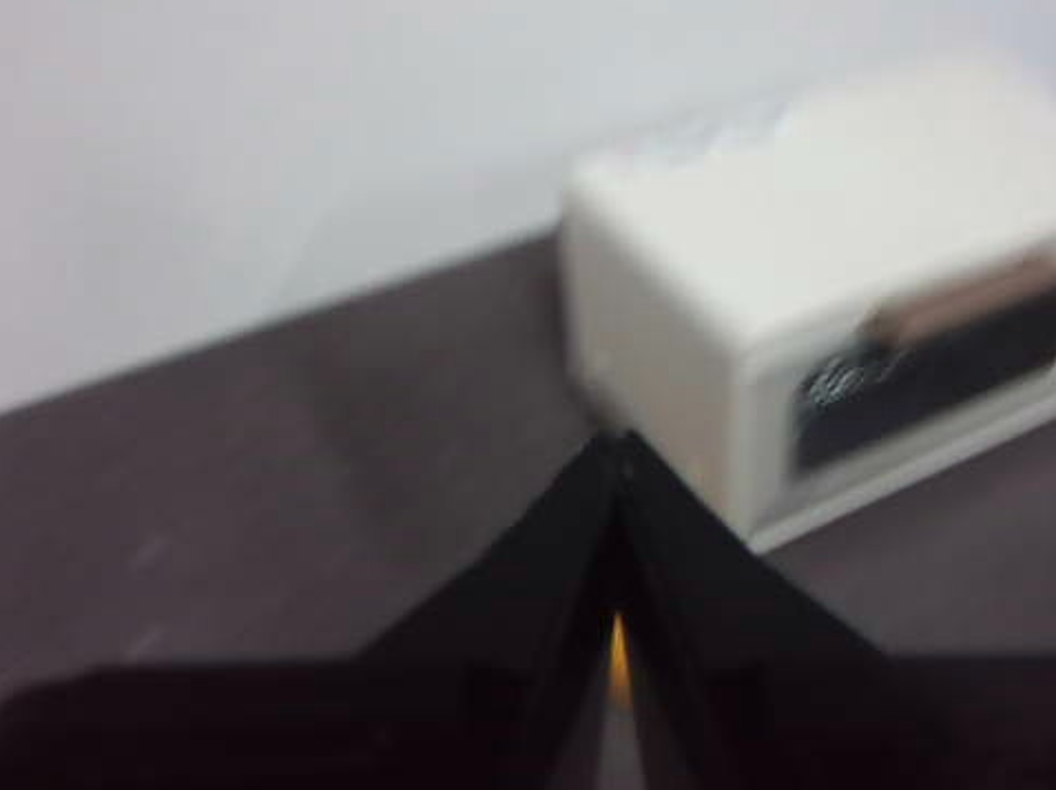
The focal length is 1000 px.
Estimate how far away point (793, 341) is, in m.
0.520
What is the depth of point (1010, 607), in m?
0.594
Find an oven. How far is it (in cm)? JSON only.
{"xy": [862, 240], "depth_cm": 57.3}
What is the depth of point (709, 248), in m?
0.572
